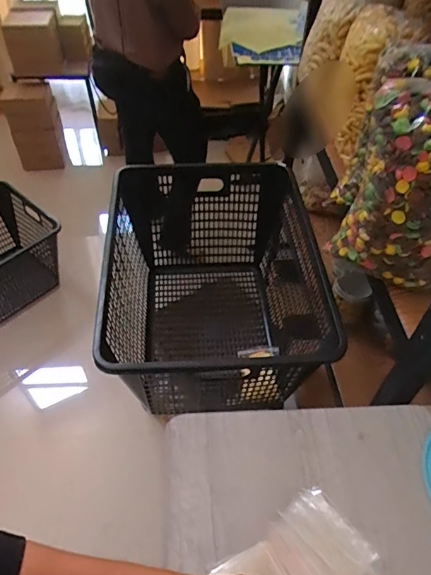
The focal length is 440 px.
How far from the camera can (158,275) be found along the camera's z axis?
1.246 meters

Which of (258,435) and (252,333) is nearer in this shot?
(258,435)

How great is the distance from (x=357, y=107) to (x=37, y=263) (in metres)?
1.333

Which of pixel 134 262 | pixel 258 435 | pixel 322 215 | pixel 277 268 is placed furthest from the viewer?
pixel 277 268

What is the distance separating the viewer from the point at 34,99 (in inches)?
90.91

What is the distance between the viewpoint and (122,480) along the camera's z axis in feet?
5.494

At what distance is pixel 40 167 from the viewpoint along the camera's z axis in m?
2.587

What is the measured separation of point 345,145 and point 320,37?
27.1cm

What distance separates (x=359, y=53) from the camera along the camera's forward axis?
80.7cm

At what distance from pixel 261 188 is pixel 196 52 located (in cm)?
168.7

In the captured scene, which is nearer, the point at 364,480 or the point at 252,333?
the point at 364,480

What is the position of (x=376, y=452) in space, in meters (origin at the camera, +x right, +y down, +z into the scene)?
(0.239, 0.245, 0.656)

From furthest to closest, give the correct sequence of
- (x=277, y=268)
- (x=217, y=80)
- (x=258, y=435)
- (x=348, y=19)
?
(x=217, y=80)
(x=277, y=268)
(x=348, y=19)
(x=258, y=435)

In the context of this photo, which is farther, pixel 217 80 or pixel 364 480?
pixel 217 80

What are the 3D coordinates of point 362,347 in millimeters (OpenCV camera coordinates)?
(351, 142, 1051)

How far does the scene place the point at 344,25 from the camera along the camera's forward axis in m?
0.927

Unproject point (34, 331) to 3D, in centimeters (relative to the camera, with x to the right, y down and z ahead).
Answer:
(-74.8, 18.2, 182.1)

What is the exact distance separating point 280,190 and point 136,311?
0.472m

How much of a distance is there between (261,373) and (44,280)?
1325 millimetres

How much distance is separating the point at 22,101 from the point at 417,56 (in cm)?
216.8

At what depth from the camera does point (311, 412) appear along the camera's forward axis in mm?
696

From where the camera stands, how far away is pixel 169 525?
1.949 ft

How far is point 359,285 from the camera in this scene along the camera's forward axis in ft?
3.448
